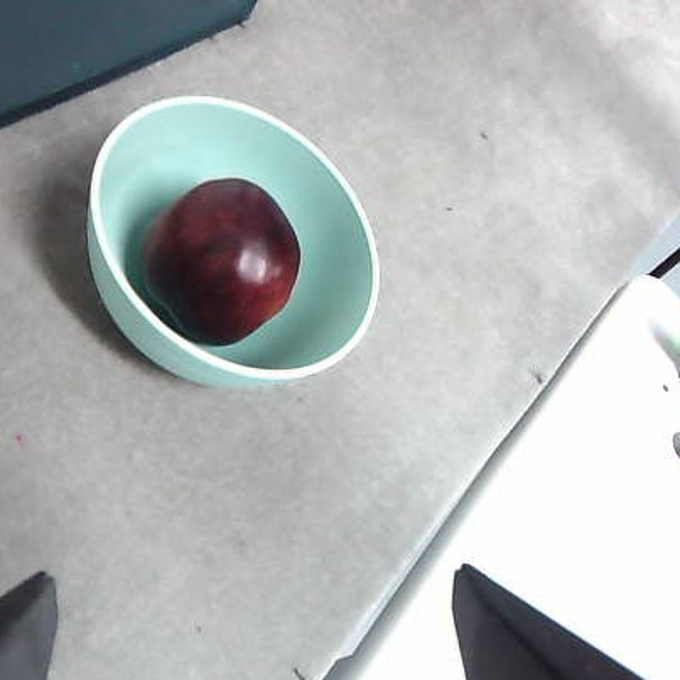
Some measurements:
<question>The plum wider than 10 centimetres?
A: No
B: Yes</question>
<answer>A</answer>
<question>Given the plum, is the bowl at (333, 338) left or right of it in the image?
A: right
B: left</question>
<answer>A</answer>
